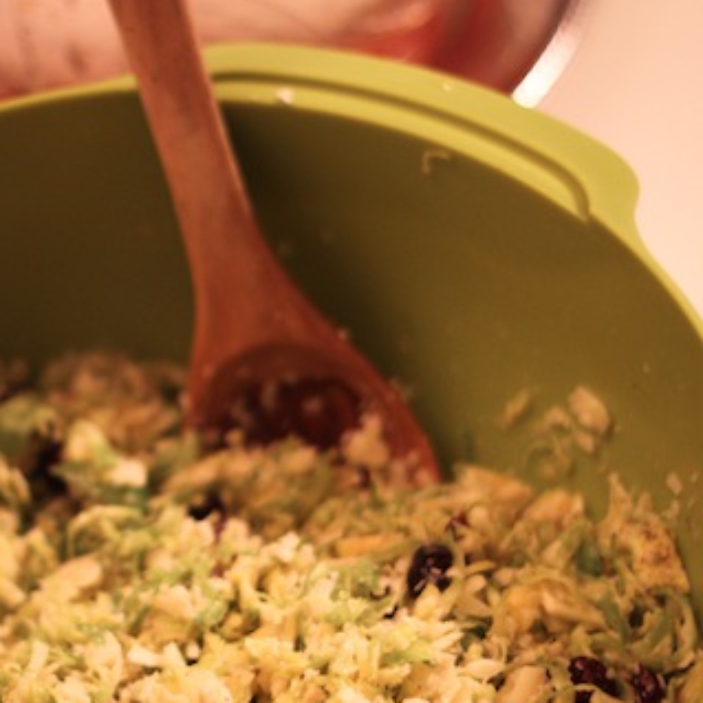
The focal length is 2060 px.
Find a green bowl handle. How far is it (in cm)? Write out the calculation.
Position in the image: (441, 120)
Endpoints: (212, 49), (635, 190)
Span in the image = √((635 - 212)² + (190 - 49)²) = 446 px
Actual span ≈ 12.0 cm
Depth = focal length · actual span / span in the image = 2060 · 12.0 / 446 = 55.4 cm
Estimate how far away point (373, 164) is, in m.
0.57
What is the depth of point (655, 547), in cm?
52.5
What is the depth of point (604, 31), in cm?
67.7
